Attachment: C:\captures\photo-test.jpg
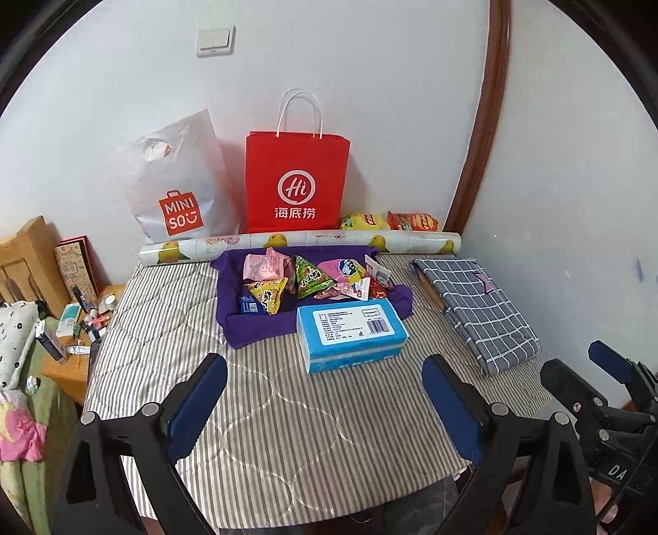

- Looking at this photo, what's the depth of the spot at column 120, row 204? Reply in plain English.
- Depth: 51.5 cm.
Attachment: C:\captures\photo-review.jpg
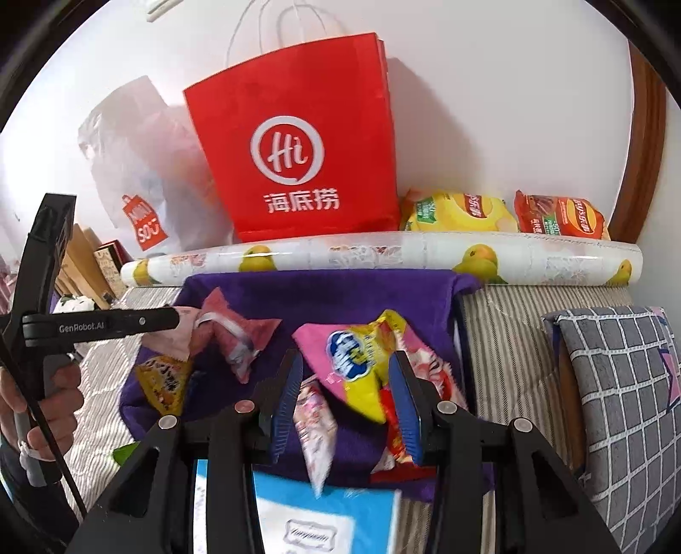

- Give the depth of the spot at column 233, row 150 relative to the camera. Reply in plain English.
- That's 25.2 cm.
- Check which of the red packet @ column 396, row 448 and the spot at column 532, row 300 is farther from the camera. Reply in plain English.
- The spot at column 532, row 300 is the more distant one.
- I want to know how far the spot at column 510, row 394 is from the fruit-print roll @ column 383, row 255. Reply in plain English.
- Best guess: 18.4 cm.
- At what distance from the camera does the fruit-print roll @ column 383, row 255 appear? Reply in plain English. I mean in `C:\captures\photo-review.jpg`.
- Roughly 26.4 cm.
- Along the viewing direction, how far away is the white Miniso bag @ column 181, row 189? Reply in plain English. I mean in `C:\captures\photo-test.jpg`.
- The camera is 43.1 cm from the white Miniso bag @ column 181, row 189.
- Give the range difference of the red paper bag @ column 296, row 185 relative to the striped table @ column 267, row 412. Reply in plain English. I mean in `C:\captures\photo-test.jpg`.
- 22.4 cm.
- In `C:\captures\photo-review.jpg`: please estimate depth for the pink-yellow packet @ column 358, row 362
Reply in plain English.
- Around 17.5 cm.
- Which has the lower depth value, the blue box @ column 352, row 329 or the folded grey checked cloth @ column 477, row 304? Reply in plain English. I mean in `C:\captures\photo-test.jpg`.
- The closer one is the blue box.
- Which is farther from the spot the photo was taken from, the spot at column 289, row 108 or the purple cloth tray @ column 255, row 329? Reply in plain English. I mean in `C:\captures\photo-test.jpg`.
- It would be the spot at column 289, row 108.
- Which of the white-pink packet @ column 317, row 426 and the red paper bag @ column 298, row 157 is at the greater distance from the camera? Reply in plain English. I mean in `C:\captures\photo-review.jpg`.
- My answer is the red paper bag.
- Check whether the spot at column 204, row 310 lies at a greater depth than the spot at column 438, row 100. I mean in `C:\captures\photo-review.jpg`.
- no
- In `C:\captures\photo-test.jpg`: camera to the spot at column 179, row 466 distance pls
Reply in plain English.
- I'd say 21.4 cm.
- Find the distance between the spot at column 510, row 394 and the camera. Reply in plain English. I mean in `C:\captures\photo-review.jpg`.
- The camera is 18.7 cm from the spot at column 510, row 394.
